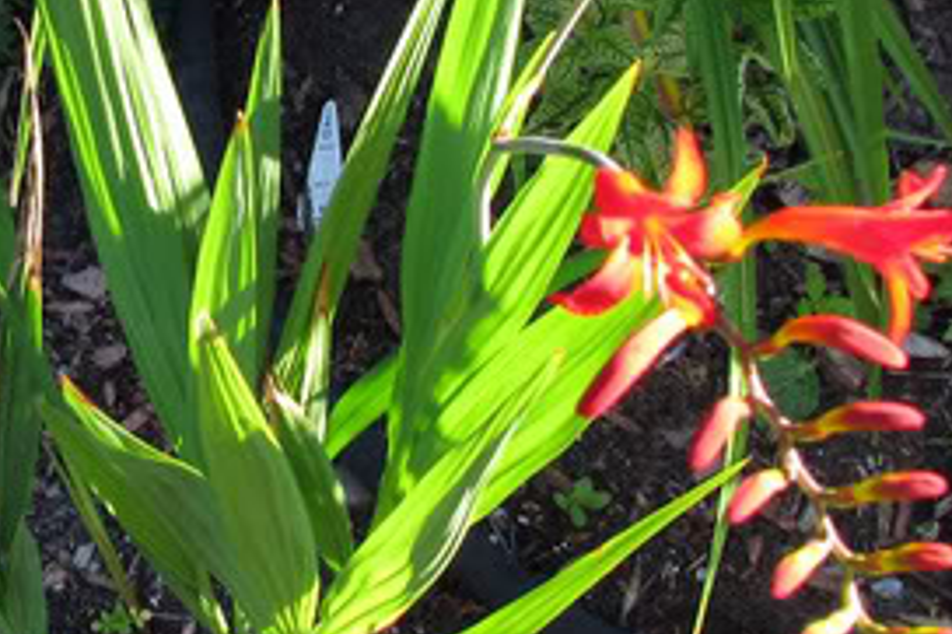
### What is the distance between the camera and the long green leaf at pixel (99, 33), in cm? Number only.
72.4

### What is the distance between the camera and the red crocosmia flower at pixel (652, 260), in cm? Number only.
58.3

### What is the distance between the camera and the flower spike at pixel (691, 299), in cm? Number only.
57.6

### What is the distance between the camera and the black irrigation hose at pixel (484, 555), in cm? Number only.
90.6

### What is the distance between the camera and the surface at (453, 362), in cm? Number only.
71.6

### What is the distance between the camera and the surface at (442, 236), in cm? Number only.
73.2

